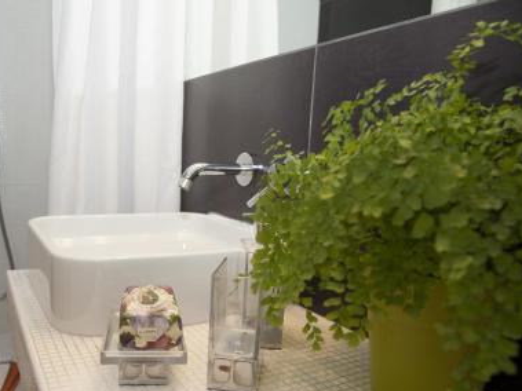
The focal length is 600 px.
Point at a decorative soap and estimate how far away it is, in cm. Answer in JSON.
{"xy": [149, 318], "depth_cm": 85.4}
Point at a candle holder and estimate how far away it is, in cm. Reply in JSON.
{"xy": [234, 328], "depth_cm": 89.8}
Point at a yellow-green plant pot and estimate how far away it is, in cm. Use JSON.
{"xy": [413, 364], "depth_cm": 76.1}
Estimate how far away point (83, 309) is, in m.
0.961
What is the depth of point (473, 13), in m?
0.841
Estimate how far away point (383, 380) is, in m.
0.802
